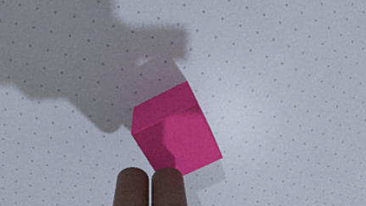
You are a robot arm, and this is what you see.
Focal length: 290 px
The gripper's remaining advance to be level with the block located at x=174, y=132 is 0.006 m.
